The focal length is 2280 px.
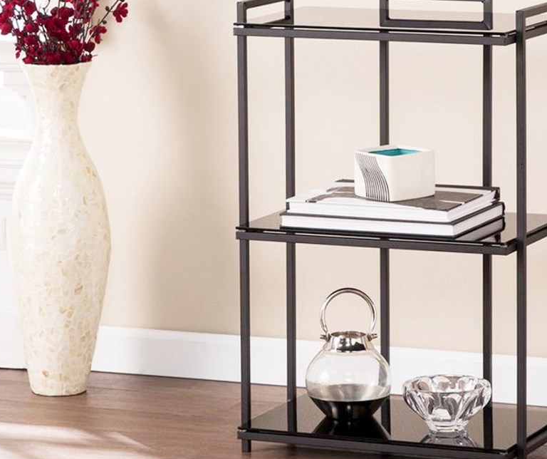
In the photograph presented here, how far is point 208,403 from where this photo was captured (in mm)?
5592

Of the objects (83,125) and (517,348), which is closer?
(517,348)

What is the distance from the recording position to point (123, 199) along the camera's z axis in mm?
5979

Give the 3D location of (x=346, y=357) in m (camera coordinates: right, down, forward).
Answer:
(0.15, 0.27, 4.83)

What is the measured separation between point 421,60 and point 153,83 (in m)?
0.77

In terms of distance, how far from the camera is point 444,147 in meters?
5.51

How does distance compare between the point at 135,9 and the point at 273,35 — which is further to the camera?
the point at 135,9

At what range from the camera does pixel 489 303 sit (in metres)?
5.13

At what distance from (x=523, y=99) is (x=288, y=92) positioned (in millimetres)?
768

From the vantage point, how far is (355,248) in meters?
5.68

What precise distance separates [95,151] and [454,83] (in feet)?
3.46

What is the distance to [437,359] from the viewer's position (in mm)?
5597

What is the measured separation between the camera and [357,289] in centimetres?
515

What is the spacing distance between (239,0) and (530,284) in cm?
103

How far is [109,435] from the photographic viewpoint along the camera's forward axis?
17.0ft

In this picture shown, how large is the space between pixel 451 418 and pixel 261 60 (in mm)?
1276

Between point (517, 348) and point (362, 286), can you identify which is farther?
point (362, 286)

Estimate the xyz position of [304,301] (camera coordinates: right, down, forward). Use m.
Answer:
(0.08, 0.18, 5.78)

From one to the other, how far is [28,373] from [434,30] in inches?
70.2

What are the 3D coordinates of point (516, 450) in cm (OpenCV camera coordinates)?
(51, 46, 472)

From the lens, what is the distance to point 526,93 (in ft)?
17.5
